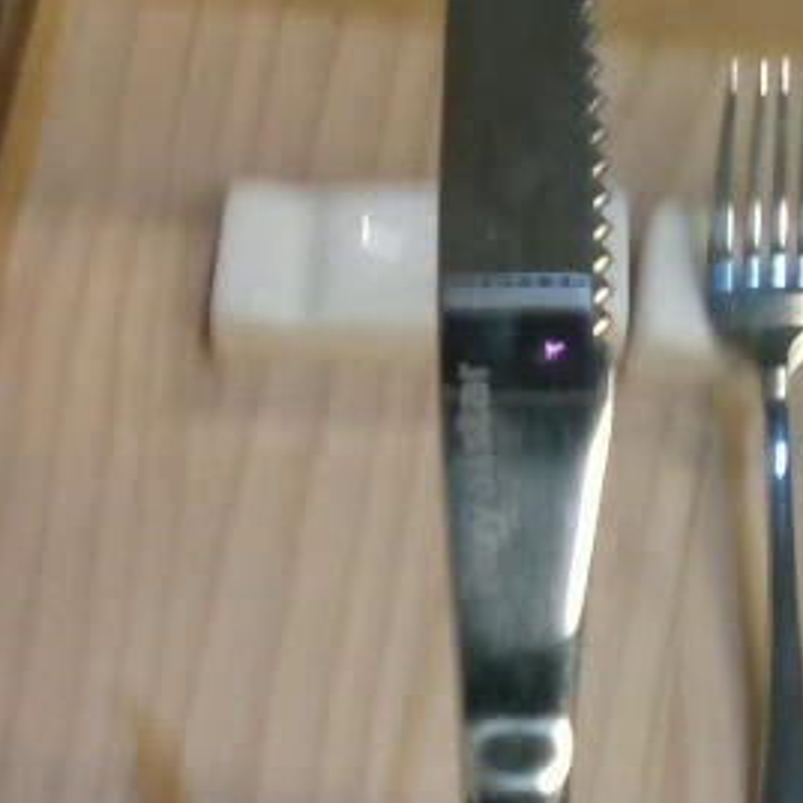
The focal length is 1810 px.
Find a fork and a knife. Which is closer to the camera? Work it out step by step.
Fork: at (762, 289), depth ≈ 43.9 cm
Knife: at (522, 166), depth ≈ 16.2 cm
Depths: 16.2 < 43.9
Closer to the camera: knife
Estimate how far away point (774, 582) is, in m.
0.443
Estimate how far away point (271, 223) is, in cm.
46.8
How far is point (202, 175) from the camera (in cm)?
49.8
